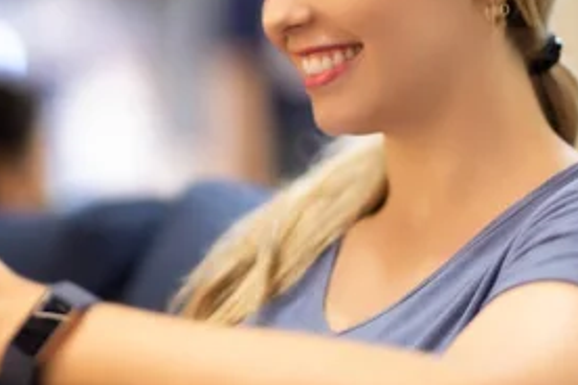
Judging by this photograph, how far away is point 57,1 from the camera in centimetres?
728

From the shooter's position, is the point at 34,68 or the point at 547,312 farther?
the point at 34,68

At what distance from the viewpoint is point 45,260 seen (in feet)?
7.01

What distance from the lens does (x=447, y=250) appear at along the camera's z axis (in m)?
1.35

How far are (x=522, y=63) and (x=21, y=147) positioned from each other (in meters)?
1.72

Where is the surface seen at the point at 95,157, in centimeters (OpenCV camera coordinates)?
(-88, -16, 741)

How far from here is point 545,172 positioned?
1337 millimetres

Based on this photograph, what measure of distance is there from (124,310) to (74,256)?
113cm

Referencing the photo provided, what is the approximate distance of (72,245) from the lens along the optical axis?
6.98 ft

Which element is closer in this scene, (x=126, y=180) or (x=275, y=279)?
(x=275, y=279)

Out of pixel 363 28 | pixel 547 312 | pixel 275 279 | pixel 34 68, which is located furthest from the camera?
pixel 34 68

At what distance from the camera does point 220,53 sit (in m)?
4.98

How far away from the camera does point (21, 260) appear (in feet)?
7.03

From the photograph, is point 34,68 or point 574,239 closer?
point 574,239

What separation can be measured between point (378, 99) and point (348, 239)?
0.22m

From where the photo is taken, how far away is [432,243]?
4.48 feet

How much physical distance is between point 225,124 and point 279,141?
35 cm

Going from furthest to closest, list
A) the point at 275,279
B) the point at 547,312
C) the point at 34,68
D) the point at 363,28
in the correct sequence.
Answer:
the point at 34,68
the point at 275,279
the point at 363,28
the point at 547,312

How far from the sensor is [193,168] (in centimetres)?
757

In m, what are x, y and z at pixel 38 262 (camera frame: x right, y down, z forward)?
(-0.33, 0.09, 2.14)

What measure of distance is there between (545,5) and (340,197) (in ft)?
0.87

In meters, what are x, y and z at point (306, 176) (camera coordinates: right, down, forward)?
(0.02, -0.02, 1.62)

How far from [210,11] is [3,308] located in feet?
22.1
